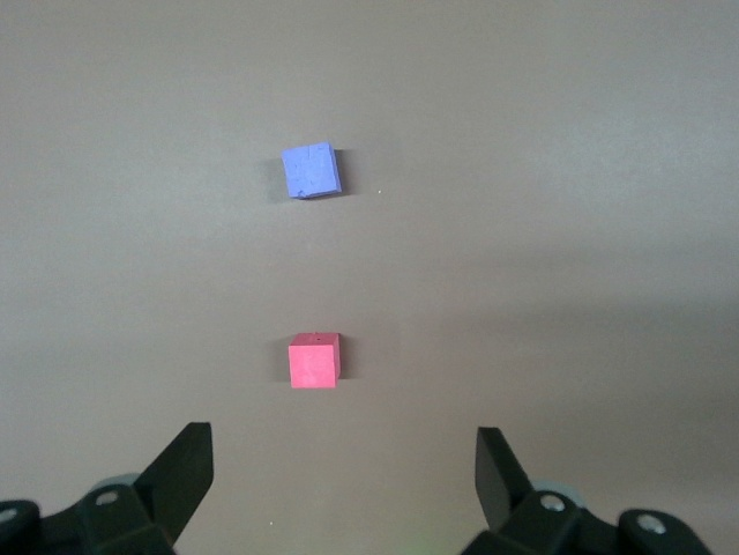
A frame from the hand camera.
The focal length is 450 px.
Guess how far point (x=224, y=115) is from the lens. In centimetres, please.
Approximately 60.4 centimetres.

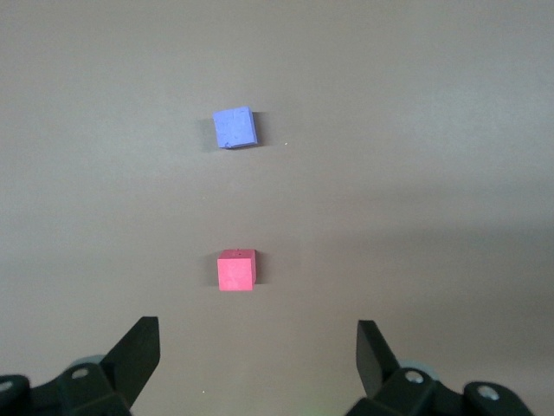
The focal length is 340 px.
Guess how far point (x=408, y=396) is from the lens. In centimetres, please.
Approximately 9.6 centimetres.

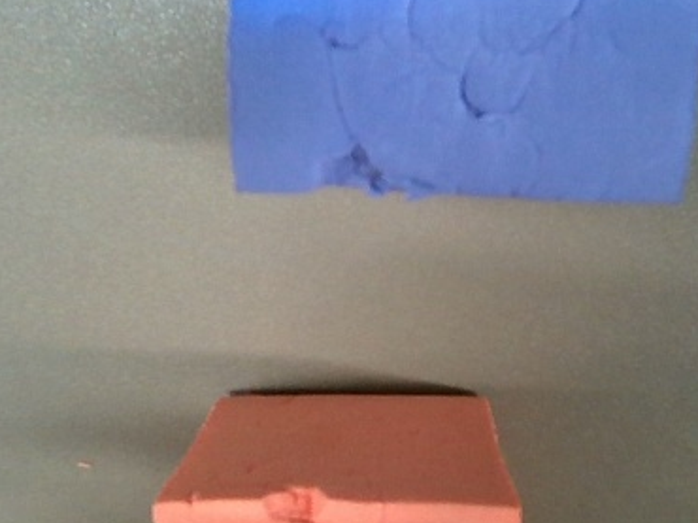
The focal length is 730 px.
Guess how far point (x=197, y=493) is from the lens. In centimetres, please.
Approximately 11.8 centimetres.

